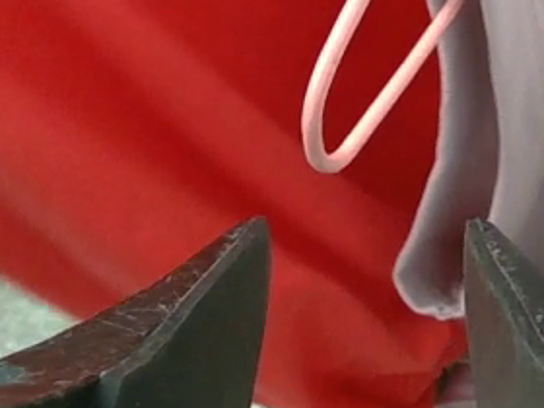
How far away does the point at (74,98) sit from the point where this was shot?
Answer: 26.7 cm
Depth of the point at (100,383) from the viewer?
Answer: 7.5 cm
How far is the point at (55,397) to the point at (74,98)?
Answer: 21.2 cm
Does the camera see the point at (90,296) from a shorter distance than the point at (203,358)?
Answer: No
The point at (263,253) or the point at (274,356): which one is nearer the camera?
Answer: The point at (263,253)
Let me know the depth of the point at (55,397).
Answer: 6.7 cm
